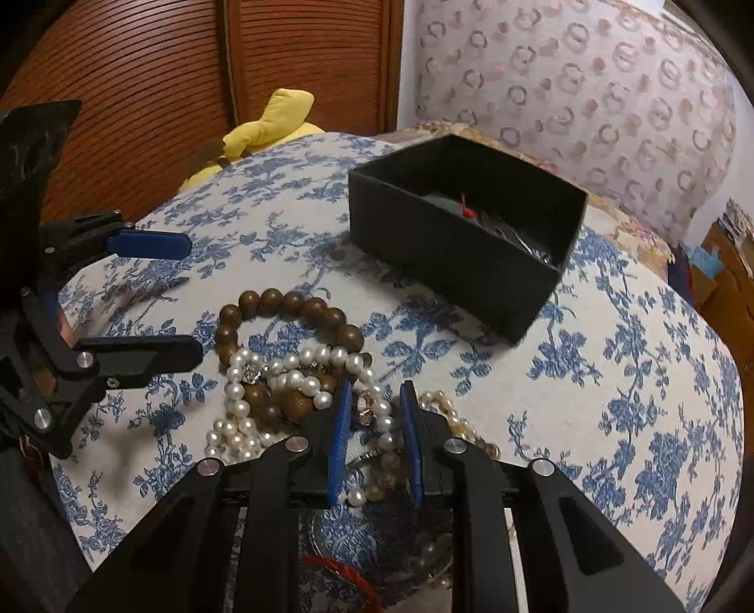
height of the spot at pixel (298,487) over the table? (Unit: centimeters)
~5.0 cm.
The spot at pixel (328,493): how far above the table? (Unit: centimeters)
~4.8 cm.
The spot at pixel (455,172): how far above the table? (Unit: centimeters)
~2.5 cm.
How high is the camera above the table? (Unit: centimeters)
~12.8 cm.
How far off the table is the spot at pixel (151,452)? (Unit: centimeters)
~0.0 cm.
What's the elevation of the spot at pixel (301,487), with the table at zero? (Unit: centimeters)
~5.0 cm.
